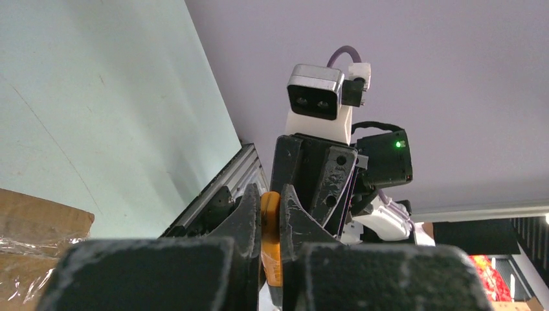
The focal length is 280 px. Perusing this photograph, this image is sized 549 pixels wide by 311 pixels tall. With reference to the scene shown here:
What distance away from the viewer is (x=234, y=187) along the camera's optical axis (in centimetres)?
71.5

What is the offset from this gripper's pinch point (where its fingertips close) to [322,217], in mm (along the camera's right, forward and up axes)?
(37, 59, -28)

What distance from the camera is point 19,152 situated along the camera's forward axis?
0.319 metres

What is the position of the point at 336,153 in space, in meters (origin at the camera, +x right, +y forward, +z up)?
(0.048, 0.222, 0.002)

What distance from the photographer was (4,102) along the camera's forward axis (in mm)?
313

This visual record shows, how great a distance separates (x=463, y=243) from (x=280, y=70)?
2.526 feet

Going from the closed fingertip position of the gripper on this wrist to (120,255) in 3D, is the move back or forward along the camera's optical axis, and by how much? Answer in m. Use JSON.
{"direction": "back", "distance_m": 0.116}

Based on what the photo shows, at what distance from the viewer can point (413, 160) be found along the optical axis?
28.68 inches

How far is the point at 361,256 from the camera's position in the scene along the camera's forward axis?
0.033 m

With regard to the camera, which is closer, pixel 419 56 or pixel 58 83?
pixel 58 83

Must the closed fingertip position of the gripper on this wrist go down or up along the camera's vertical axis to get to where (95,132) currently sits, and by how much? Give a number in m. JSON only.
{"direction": "up", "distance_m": 0.053}

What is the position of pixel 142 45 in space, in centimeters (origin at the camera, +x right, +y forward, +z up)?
(-25.0, 51.5, 20.7)

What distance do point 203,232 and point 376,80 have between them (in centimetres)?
52.2

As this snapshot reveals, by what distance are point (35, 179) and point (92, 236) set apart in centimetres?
10.1

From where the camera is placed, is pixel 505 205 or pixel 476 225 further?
pixel 476 225

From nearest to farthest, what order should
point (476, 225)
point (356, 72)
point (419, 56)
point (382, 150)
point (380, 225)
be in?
point (356, 72), point (382, 150), point (380, 225), point (419, 56), point (476, 225)

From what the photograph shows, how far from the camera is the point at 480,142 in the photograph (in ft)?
2.166

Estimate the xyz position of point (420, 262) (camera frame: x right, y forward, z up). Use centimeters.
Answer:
(1.7, 3.3, -1.3)

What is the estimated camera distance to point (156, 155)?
50.4 cm

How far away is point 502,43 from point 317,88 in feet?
1.903

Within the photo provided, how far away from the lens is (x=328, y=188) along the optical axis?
0.216 meters

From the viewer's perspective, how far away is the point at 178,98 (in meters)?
0.582

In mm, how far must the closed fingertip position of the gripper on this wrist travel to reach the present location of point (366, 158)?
118

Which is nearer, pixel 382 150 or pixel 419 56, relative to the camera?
pixel 382 150

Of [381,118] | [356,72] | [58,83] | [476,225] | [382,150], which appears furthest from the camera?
[476,225]

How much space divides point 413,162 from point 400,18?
0.356 metres

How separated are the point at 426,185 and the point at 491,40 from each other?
1.205 ft
